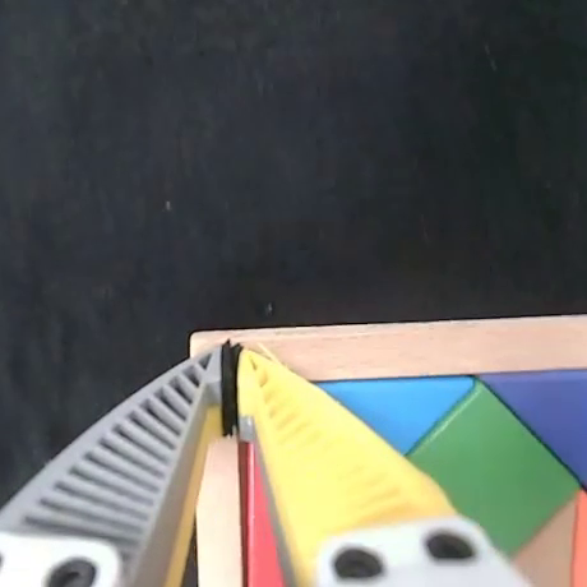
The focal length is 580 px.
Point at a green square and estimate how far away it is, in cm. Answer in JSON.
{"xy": [498, 475], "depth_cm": 12.3}
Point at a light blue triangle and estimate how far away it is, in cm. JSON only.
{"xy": [401, 408], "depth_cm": 12.3}
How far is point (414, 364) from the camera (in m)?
0.124
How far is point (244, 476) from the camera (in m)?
0.129
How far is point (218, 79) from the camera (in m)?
0.115
